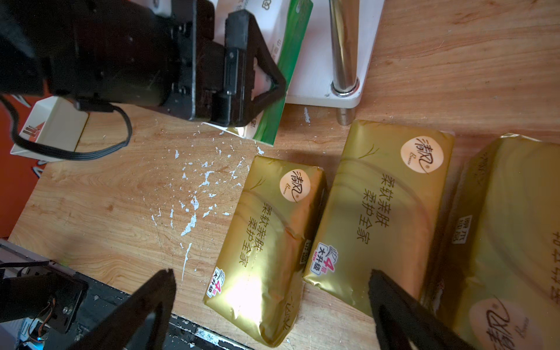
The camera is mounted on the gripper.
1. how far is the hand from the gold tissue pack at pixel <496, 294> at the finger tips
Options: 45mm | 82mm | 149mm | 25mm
149mm
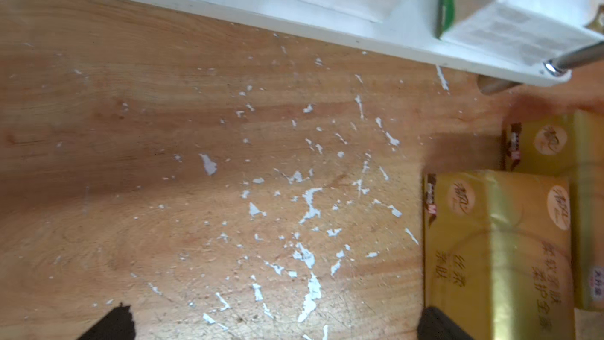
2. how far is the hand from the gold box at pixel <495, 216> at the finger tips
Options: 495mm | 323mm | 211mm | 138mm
211mm
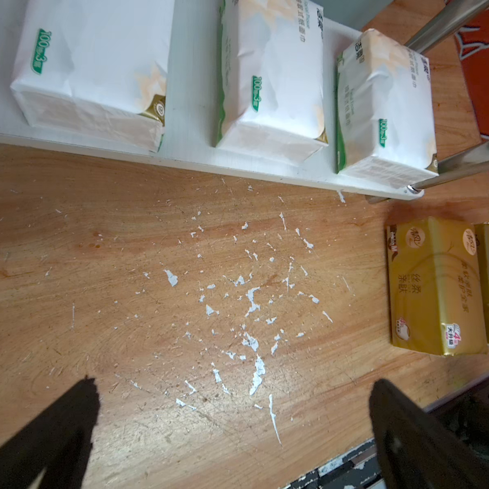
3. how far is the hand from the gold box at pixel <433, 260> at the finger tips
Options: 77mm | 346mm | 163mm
346mm
